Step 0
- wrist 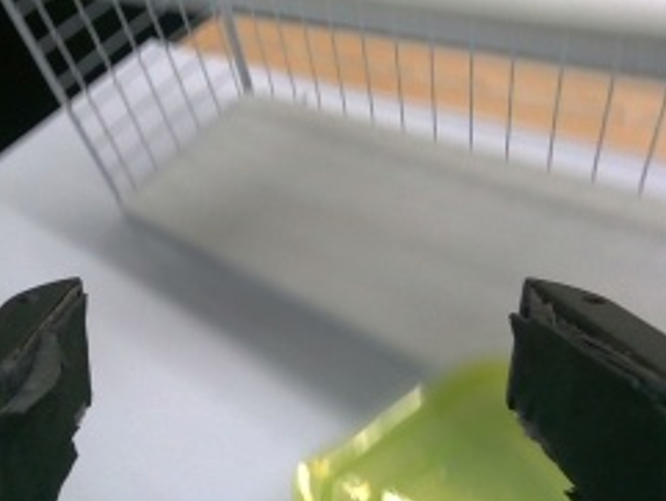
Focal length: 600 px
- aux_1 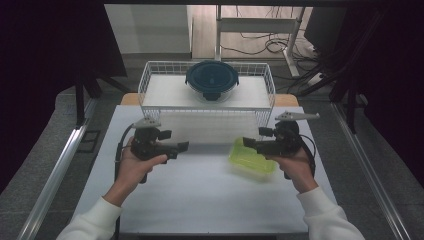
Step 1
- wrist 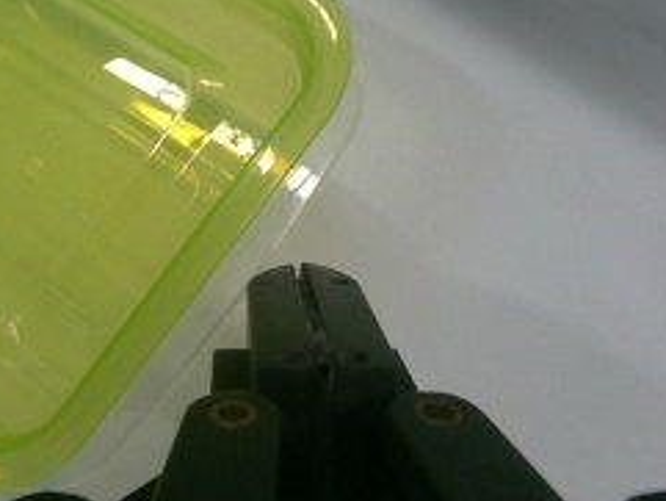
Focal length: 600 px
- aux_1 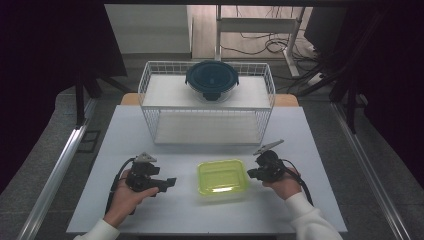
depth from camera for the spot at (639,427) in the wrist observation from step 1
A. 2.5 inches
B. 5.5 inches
B.

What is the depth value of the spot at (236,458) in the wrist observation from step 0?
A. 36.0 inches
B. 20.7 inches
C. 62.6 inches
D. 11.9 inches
D.

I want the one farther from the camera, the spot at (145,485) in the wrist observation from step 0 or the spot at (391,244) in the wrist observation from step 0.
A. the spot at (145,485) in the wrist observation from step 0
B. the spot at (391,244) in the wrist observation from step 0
B.

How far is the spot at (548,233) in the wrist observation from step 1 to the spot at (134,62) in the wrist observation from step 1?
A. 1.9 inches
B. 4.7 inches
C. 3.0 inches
B.

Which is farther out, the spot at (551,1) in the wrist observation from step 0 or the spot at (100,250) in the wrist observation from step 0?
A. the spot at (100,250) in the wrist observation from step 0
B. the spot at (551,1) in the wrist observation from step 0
A.

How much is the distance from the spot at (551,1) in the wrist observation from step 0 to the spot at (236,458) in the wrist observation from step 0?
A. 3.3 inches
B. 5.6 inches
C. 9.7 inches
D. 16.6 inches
C.

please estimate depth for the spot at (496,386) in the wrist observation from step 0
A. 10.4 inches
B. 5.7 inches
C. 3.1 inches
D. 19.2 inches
A.

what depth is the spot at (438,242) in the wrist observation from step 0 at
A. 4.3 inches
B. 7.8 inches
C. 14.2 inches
C.

